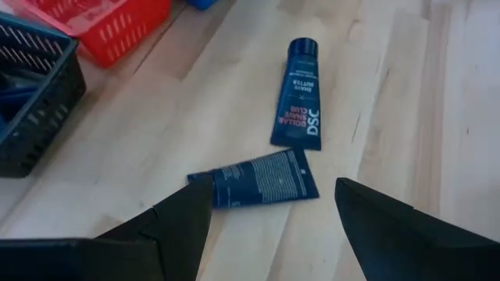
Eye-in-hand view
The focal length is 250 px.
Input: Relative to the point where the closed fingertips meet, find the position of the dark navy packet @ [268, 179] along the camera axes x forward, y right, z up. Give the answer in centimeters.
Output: (8.3, 0.2, -0.9)
